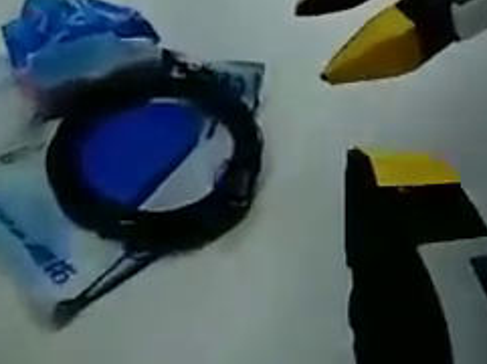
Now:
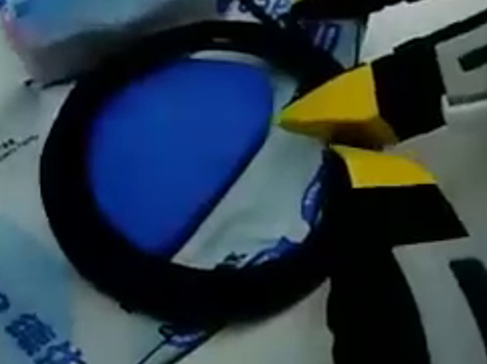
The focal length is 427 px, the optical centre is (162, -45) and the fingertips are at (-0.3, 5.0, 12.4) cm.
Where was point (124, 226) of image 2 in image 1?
[106, 190]
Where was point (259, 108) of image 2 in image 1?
[193, 128]
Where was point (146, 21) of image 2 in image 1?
[117, 74]
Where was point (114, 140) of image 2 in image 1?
[97, 146]
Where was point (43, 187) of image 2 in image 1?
[49, 169]
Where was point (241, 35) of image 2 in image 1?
[180, 87]
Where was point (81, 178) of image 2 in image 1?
[74, 166]
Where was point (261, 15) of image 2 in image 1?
[192, 75]
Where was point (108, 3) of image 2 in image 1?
[91, 62]
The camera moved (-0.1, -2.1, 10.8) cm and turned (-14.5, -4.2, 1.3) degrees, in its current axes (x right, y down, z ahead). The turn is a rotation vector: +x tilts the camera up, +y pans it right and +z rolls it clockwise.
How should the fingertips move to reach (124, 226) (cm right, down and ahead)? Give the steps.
In image 1: (106, 190)
Lens distortion: large, but it has little effect on this depth
Corrected for the turn = (106, 190) rotated by (14.5, 4.2, -1.3) degrees = (145, 64)
Shift in y = 64 - 226 = -162 px
Pixels from centre = 64 - (-45) = 109 px
Depth = (focal length * move down - pixels from centre * move ahead) / shift = (427 * (-2.1) - 109 * 10.8) / (-162) = (-896.7 - 1177.2) / (-162) = -2073.9 / (-162) = 12.8 cm
Right of the camera ≈ -1.3 cm
Down from the camera ≈ 9.5 cm
From the fingertips = (right, down, depth) - fingertips = (-1.3, 9.5, 12.8) - (-0.3, 5.0, 12.4) = (-1.0, 4.5, 0.4) cm
Is that point where the fingertips would close? no
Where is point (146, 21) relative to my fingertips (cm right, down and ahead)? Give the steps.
In image 1: (117, 74)
Lens distortion: too large to triangulate
Depth ≈ 19.7 cm
Right of the camera = (x - centre x) * depth / focal length = (146 - 162) * 19.7 / 427 = -0.7 cm
Down from the camera = (y - centre y) * depth / focal length = (21 - (-45)) * 19.7 / 427 = 3.0 cm
From the fingertips = (right, down, depth) - fingertips = (-0.7, 3.0, 19.7) - (-0.3, 5.0, 12.4) = (-0.4, -2.0, 7.3) cm
Is that point where the fingertips would close? no
